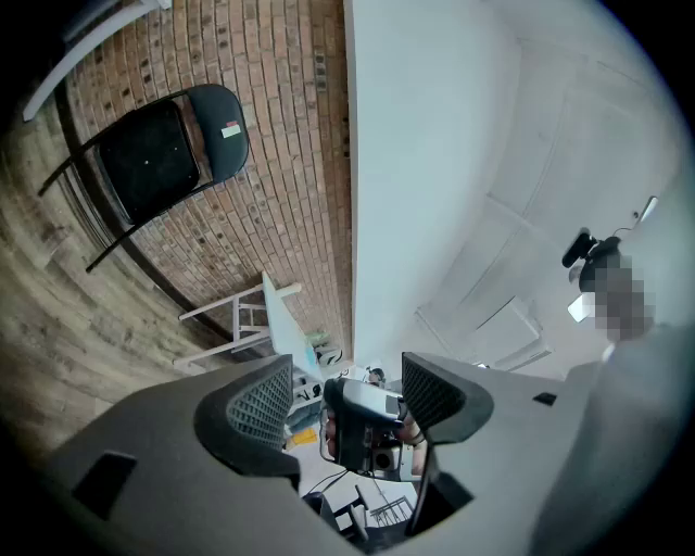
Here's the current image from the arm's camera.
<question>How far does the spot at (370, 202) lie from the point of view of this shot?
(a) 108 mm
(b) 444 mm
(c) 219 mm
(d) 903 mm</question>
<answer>d</answer>
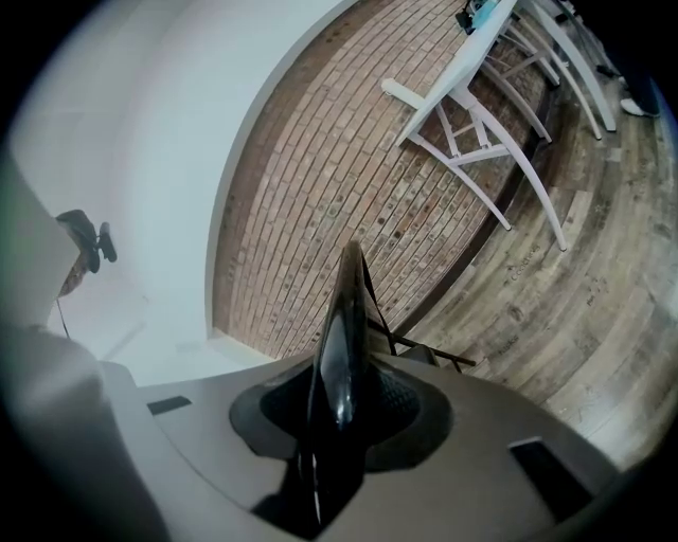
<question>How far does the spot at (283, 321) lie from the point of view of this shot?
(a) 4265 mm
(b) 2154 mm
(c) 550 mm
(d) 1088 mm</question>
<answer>d</answer>
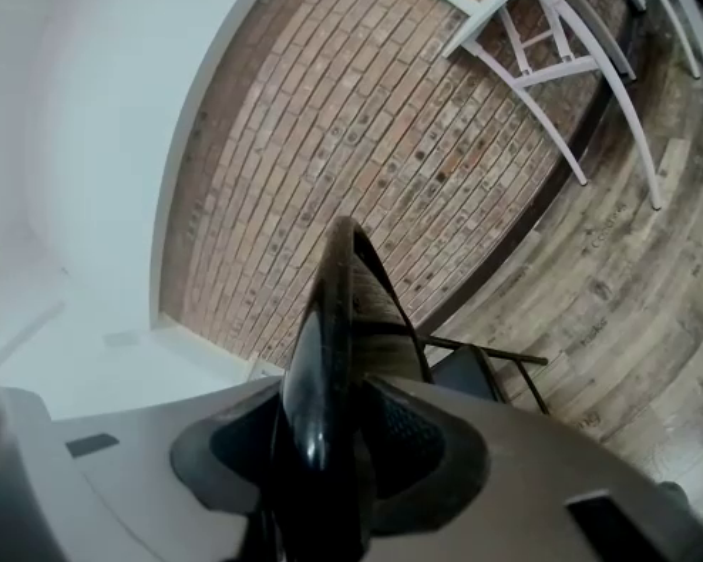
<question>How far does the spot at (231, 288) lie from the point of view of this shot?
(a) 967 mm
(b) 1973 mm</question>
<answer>a</answer>
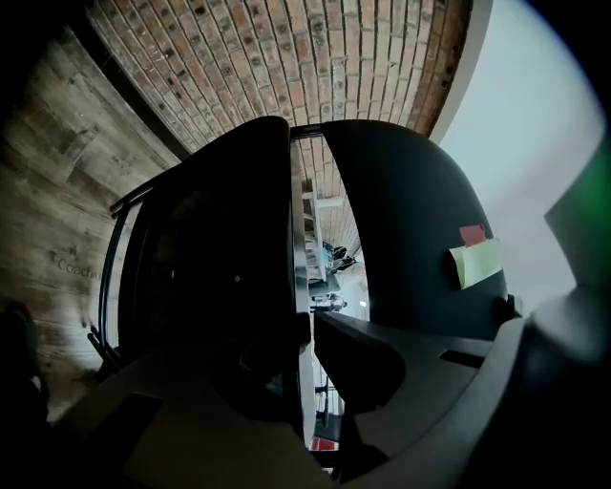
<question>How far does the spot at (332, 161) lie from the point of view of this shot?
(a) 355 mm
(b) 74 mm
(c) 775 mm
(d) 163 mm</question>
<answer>c</answer>
